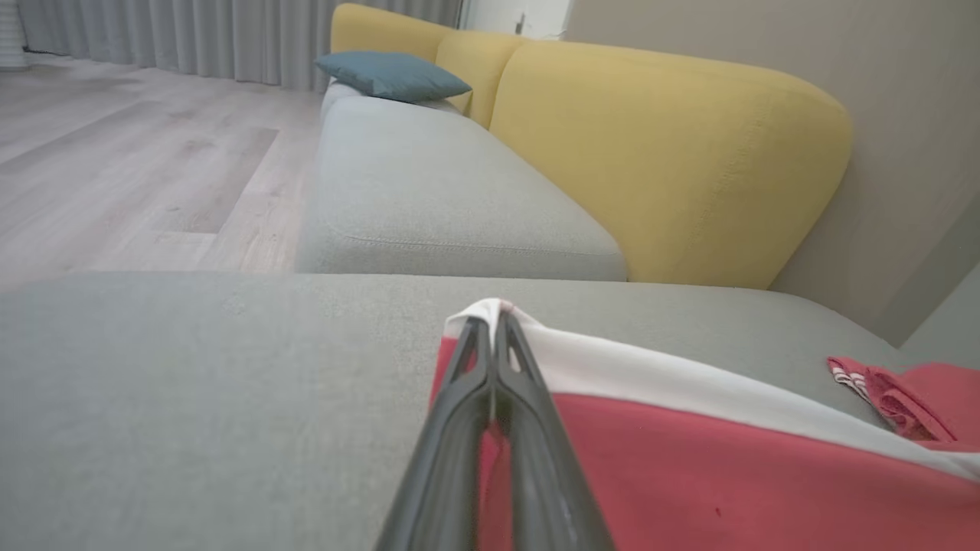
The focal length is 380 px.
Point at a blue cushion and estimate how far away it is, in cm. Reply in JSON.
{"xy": [390, 74], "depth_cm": 141.1}
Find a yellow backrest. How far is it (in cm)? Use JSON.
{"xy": [665, 153], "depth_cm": 67.6}
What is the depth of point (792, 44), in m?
0.76
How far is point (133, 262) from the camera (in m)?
0.85
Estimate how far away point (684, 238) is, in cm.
65.3
